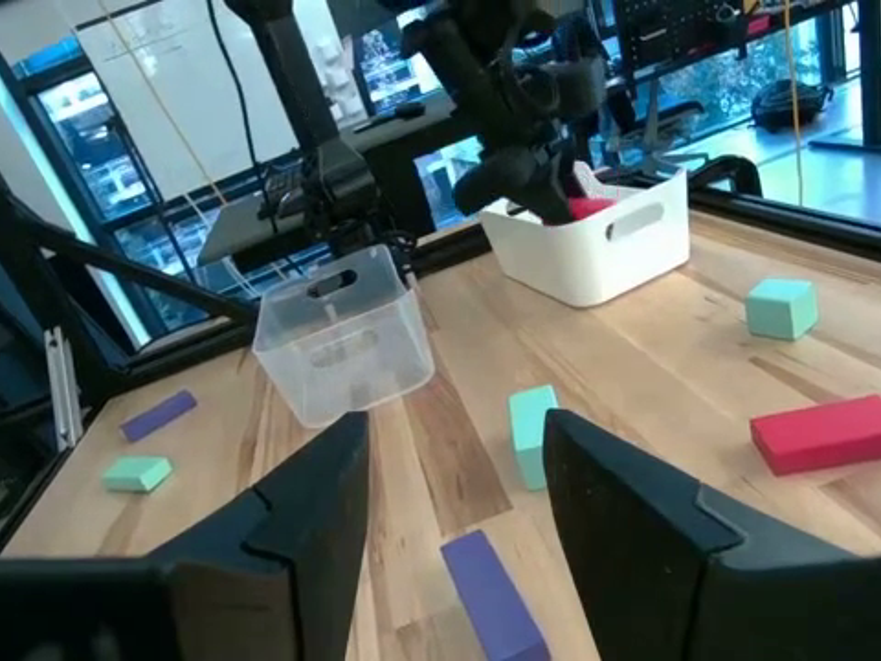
* **end effector tip to the red block at (x=843, y=432) distance:** 27.1 cm
* **Cam-frame end effector up/down to face the purple-blue block at (x=496, y=608):** down
* **depth at the teal block at (x=529, y=403):** 37.0 cm
* **the purple-blue block at (x=496, y=608) left/right from fingers:** right: 2.9 cm
* **sideways move to the teal block at (x=529, y=403):** right: 6.5 cm
